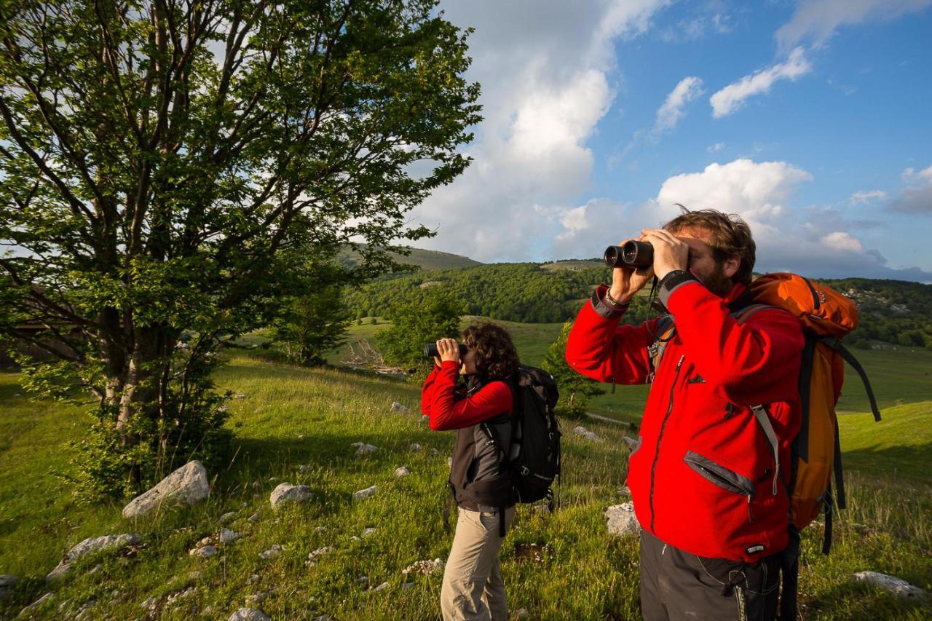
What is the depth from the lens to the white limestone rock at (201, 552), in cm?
461.3
